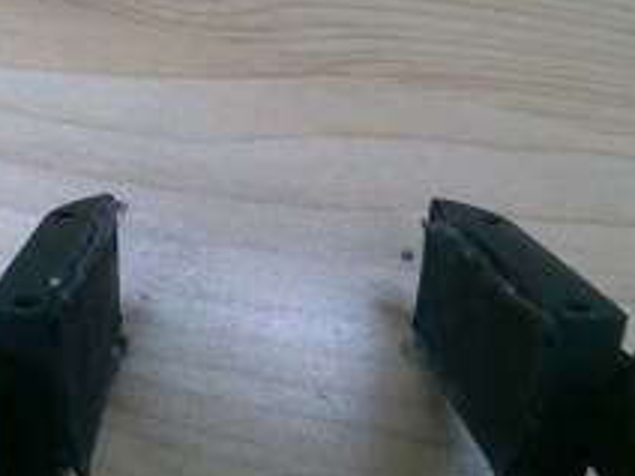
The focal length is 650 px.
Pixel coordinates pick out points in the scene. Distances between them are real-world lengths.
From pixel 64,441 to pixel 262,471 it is 3.8 cm.
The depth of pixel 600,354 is 7.1 cm.
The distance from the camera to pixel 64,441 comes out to 6.7 cm.
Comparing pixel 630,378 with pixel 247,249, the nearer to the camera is pixel 630,378.
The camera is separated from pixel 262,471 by 9.8 cm.
